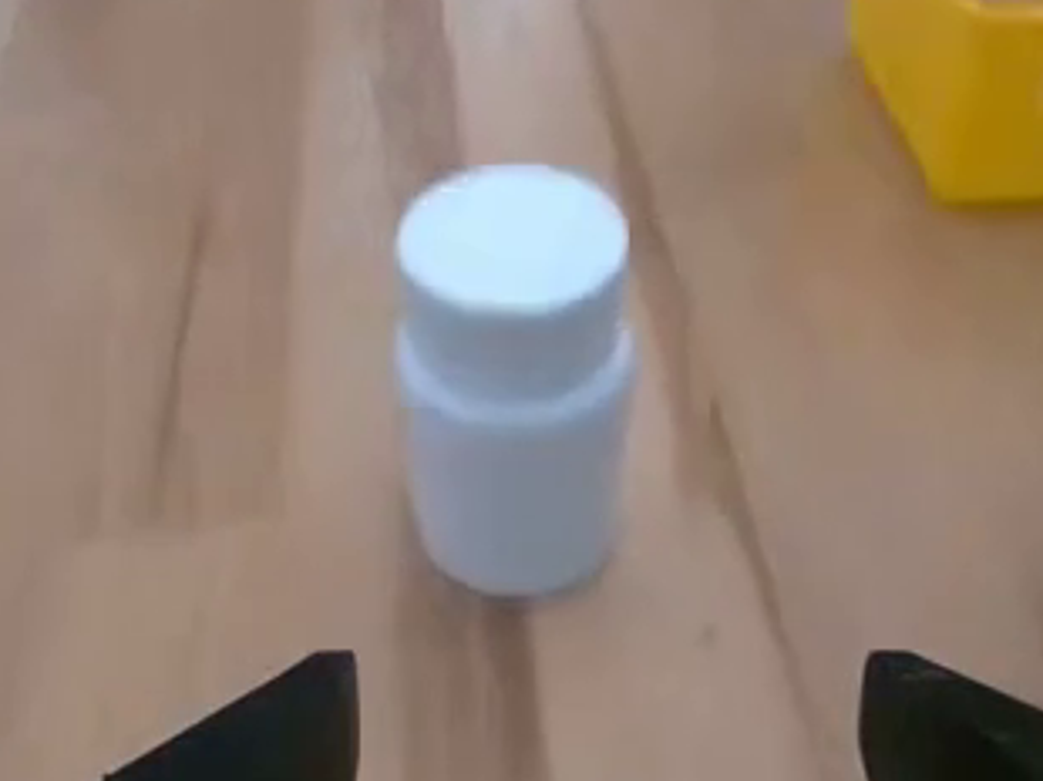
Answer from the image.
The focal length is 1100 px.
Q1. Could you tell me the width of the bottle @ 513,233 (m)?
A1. 0.038 m.

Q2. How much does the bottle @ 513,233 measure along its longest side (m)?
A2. 0.076 m.

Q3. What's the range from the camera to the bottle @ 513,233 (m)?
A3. 0.170 m.

